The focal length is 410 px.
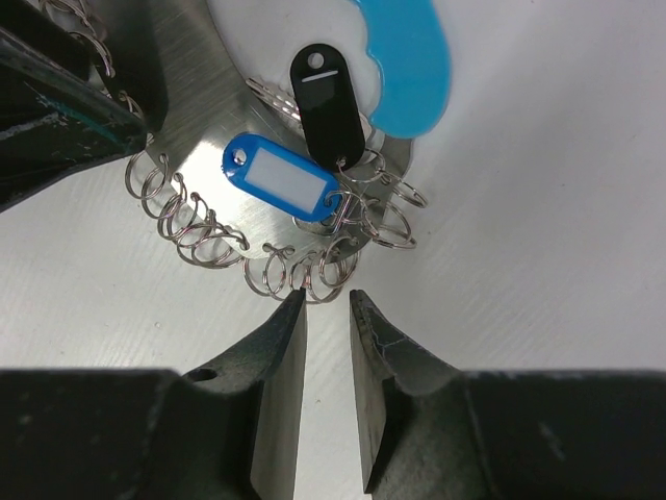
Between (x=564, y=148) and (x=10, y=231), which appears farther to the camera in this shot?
(x=10, y=231)

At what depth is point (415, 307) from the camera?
0.180 metres

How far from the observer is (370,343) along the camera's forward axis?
0.095 m

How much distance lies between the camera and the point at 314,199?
0.164 m

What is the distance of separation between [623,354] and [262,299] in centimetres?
16.3

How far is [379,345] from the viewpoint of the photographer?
0.306 feet

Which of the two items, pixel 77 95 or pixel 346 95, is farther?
pixel 346 95

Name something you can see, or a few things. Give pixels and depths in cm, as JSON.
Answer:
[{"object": "blue tag", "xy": [283, 177], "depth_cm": 16.3}]

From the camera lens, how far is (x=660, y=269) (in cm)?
16.6

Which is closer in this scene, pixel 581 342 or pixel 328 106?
pixel 328 106

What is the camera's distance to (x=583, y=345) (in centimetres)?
17.8

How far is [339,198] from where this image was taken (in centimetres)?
16.5

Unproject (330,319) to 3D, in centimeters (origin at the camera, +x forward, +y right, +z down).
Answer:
(18.6, -0.1, 3.1)

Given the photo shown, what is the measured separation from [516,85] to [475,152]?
0.028 meters

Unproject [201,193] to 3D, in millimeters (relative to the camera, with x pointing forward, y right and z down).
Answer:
(174, -57, -25)

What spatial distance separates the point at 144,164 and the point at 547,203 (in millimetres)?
169

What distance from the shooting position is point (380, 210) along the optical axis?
0.553 ft

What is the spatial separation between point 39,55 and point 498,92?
0.150 metres
